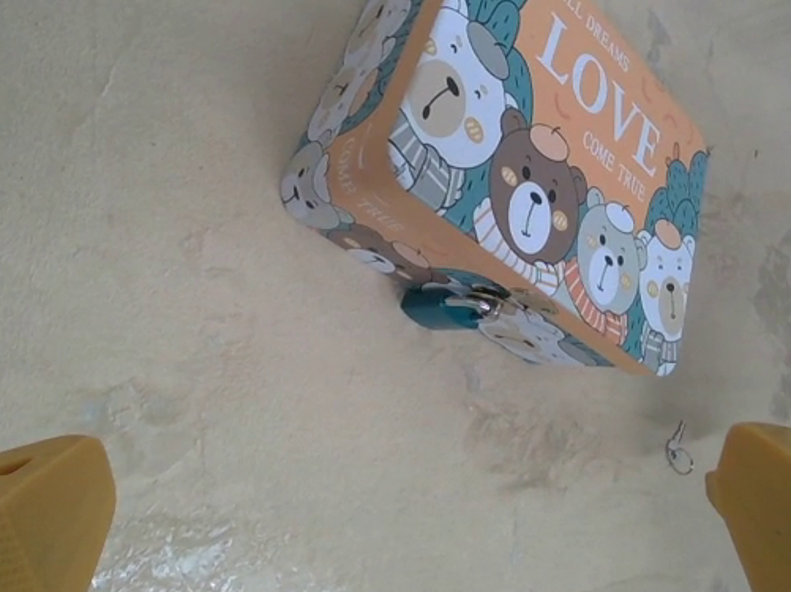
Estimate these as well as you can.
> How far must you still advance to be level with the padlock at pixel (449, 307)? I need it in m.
0.14 m
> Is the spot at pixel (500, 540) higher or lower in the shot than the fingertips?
lower
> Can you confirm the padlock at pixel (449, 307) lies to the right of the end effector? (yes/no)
yes
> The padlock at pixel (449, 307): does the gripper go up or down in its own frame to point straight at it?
down
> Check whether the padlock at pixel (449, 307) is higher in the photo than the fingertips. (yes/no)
yes
